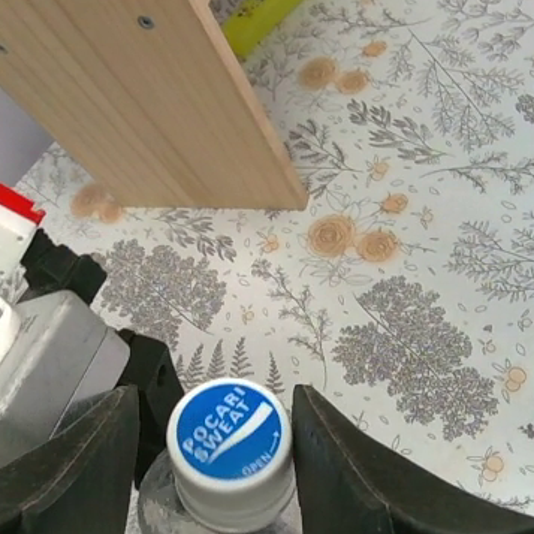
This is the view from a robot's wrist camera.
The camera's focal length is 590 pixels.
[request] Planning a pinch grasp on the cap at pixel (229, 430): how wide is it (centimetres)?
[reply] around 2.8 centimetres
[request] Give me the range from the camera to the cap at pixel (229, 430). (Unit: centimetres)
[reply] around 13.8 centimetres
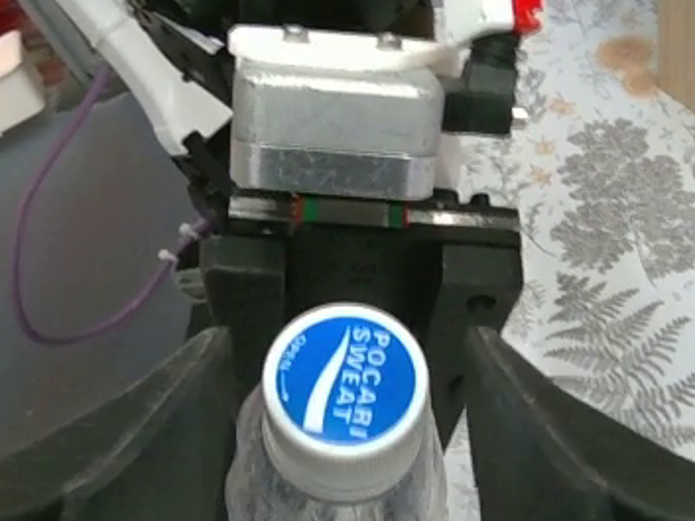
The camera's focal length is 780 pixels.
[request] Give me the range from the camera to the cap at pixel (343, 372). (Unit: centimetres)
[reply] around 13.7 centimetres
